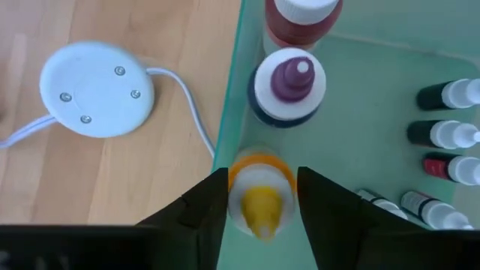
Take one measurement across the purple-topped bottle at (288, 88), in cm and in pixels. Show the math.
Real size ≈ 2.8 cm
Opposite edges: (254, 71), (319, 104)
Size in pixels = √((319 - 254)² + (104 - 71)²) = 73 px
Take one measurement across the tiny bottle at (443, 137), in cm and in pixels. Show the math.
Real size ≈ 1.7 cm
Opposite edges: (443, 148), (444, 121)
Size in pixels = √((444 - 443)² + (148 - 121)²) = 27 px
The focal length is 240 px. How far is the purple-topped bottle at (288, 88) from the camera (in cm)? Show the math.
Depth = focal length × real size / size in pixels = 240 × 2.8 / 73 = 9.2 cm
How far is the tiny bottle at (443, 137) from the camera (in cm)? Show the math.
Depth = focal length × real size / size in pixels = 240 × 1.7 / 27 = 15.1 cm
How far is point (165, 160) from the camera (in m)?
0.196
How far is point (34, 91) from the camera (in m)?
0.201
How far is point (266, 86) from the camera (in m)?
0.093
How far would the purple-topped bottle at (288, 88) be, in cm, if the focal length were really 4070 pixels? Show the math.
Depth = focal length × real size / size in pixels = 4070 × 2.8 / 73 = 156.1 cm
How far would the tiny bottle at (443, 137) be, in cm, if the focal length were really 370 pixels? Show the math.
Depth = focal length × real size / size in pixels = 370 × 1.7 / 27 = 23.3 cm
